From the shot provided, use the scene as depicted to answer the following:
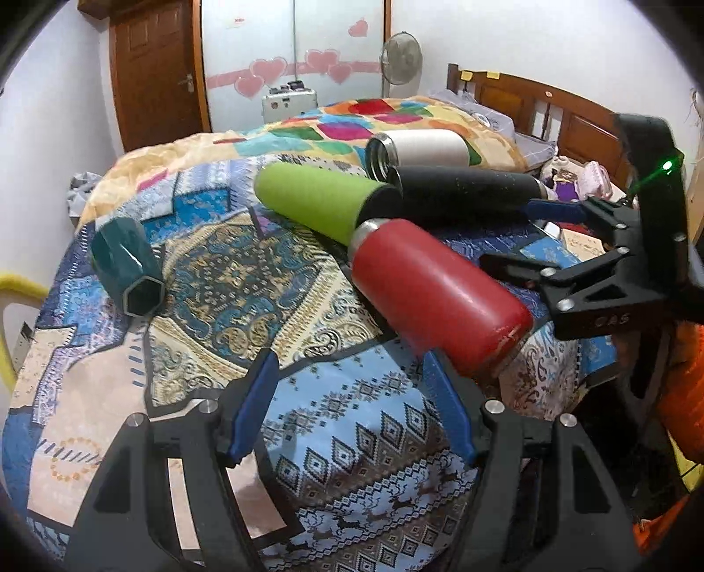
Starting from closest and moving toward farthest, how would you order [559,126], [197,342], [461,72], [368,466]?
1. [368,466]
2. [197,342]
3. [559,126]
4. [461,72]

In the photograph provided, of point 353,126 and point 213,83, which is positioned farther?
point 213,83

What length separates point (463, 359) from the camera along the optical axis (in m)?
0.111

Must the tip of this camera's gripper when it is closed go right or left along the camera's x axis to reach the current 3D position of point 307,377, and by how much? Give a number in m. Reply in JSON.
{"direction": "left", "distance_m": 0.026}

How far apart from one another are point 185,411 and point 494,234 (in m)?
0.323

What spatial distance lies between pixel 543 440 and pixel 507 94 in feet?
5.294

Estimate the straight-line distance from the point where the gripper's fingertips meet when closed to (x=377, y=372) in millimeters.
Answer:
32

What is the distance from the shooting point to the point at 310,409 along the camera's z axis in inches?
5.26

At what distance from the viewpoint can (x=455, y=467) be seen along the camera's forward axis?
0.121m

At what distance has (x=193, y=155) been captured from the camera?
49.7 centimetres

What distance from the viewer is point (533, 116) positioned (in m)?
0.954

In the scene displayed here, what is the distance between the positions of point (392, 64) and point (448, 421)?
76.54 inches

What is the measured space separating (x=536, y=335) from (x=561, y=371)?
49 mm

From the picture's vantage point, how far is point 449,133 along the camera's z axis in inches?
12.70

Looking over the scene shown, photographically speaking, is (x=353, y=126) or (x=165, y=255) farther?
(x=353, y=126)

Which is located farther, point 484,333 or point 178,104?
point 178,104

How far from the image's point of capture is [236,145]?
52.7cm

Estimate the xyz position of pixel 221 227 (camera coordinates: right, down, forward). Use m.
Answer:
(-0.155, -0.066, 0.288)

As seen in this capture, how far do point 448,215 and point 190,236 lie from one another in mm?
289

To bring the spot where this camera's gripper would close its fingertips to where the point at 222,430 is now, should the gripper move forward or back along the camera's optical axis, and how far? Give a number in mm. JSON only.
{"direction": "back", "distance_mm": 65}

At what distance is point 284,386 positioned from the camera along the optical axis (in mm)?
145

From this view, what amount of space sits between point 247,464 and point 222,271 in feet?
0.577

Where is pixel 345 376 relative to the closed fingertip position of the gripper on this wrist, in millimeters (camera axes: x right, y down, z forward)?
(-4, 18, 17)

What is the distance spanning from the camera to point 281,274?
221 millimetres

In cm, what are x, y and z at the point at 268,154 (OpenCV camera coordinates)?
(-17.9, -27.4, 50.9)

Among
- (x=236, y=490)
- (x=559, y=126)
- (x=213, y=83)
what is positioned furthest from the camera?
(x=213, y=83)

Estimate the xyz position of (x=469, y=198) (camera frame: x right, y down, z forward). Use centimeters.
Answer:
(11.6, -8.5, 24.5)
